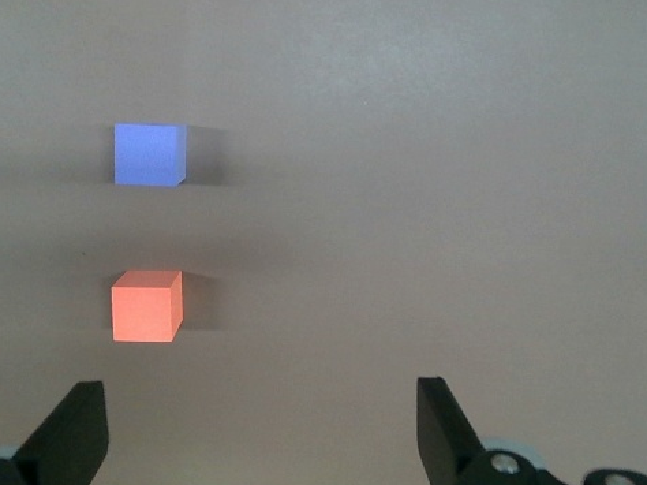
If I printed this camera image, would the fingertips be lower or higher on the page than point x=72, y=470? higher
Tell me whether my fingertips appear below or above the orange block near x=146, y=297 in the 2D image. below
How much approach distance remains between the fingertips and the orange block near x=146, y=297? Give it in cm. 37.6cm
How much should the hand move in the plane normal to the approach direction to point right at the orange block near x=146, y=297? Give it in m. left 0.141m / down 0.089m
